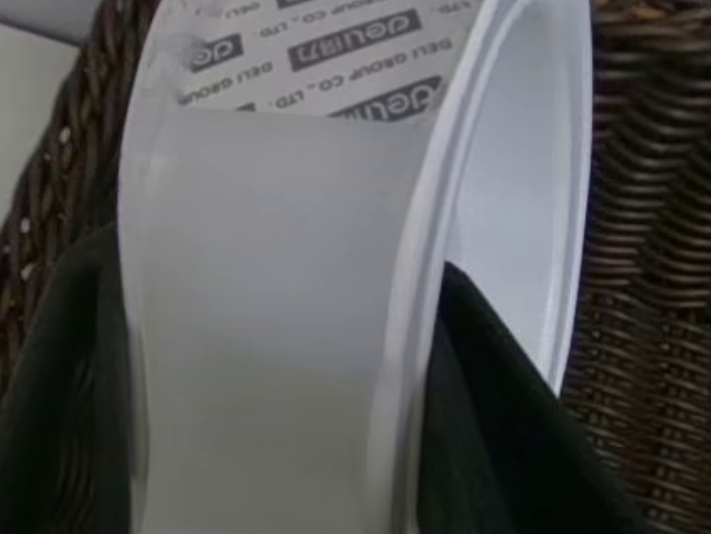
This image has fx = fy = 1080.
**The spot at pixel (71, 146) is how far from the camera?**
~23.5 cm

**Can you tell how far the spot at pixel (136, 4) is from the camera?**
~24.7 cm

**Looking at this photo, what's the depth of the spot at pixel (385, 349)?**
~13.0 cm

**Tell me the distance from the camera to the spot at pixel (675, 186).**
~28.9 cm

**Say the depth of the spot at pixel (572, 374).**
~31.8 cm

